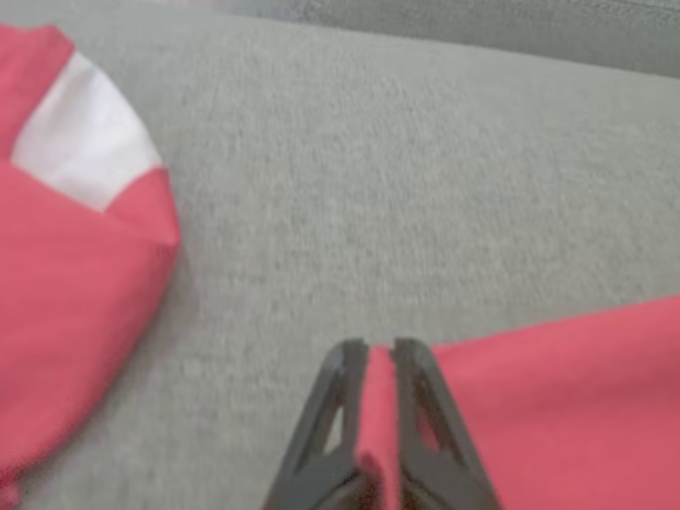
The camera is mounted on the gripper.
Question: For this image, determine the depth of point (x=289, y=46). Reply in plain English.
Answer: The distance from the camera to point (x=289, y=46) is 252 mm.

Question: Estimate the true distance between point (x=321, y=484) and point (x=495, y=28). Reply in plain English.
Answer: Taking depth into account, point (x=321, y=484) and point (x=495, y=28) are 390 mm apart.

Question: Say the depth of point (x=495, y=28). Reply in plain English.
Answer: The distance between the lens and point (x=495, y=28) is 419 mm.

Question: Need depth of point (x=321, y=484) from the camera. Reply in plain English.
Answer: The range from the camera to point (x=321, y=484) is 75 mm.

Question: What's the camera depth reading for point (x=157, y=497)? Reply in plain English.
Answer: From the lens, point (x=157, y=497) is about 126 mm away.

